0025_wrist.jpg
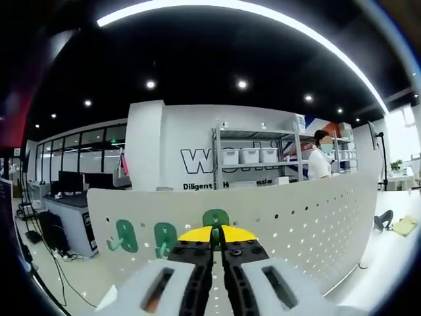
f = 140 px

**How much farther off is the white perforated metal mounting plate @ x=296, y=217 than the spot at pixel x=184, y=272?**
10.2 cm

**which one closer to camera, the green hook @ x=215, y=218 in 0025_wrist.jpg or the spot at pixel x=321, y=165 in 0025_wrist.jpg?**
the green hook @ x=215, y=218 in 0025_wrist.jpg

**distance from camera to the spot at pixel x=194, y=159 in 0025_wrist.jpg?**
260.3 cm

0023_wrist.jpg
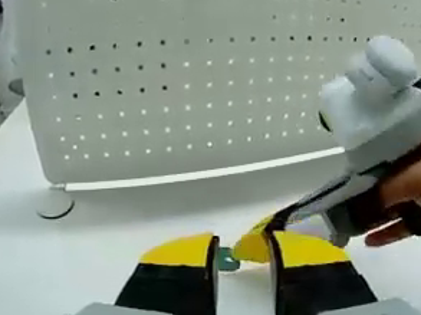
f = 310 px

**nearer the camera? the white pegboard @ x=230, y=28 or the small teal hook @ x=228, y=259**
the small teal hook

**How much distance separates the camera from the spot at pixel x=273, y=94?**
36.8 cm

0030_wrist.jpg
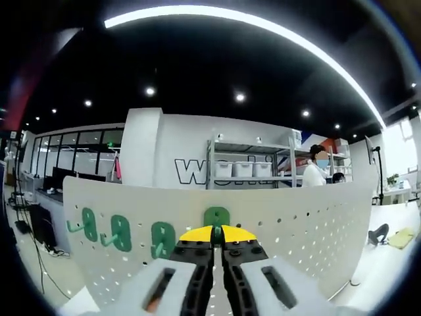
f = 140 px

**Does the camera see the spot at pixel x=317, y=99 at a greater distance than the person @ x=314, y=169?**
yep

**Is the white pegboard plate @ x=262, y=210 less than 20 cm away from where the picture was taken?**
yep

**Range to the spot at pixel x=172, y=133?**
266.8 cm

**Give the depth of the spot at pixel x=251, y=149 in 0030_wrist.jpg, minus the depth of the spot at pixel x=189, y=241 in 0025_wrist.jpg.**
247.2 cm

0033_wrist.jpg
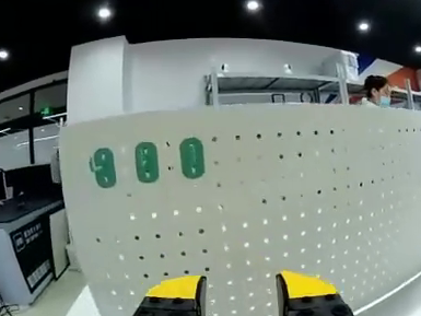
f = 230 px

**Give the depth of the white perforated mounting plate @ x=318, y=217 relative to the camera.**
27.4 cm

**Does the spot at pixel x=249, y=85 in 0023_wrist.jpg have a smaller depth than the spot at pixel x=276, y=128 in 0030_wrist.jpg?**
yep

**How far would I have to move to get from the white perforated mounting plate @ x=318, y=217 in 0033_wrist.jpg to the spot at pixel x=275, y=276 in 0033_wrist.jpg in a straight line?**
9.9 cm

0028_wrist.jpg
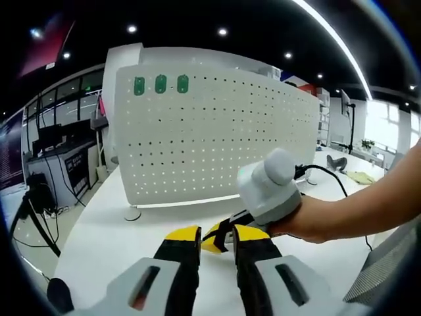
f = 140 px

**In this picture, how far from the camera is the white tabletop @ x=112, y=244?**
19.6 cm

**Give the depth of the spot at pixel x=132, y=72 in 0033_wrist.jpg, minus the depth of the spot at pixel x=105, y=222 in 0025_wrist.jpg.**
252.1 cm

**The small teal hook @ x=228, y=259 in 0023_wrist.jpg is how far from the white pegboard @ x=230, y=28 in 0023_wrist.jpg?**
24.1 cm

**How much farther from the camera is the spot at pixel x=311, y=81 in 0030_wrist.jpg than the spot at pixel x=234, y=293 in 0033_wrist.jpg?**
164.3 cm

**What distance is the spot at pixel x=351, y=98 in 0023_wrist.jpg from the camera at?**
17.0 cm

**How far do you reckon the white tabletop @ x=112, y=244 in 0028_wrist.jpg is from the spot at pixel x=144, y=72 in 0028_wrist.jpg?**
38.6 cm

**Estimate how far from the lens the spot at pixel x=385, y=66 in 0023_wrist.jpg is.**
14.7 cm

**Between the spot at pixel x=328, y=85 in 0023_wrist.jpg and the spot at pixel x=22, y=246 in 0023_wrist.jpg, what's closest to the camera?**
the spot at pixel x=328, y=85 in 0023_wrist.jpg

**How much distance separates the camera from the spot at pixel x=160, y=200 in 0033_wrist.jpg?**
25.3 cm

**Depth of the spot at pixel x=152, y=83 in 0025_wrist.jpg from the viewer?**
188.0 cm

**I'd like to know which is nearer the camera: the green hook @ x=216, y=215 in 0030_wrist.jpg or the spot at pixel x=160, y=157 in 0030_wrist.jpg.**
the green hook @ x=216, y=215 in 0030_wrist.jpg

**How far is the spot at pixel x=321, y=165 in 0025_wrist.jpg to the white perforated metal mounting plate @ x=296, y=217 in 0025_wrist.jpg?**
144.7 cm

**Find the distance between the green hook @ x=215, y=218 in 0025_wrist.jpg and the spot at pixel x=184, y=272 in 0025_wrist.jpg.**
7.9 cm

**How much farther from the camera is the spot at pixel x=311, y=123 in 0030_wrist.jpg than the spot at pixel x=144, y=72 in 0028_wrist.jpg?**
296.9 cm

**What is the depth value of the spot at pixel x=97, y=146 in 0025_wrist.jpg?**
275.7 cm

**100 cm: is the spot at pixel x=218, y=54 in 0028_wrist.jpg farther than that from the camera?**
yep

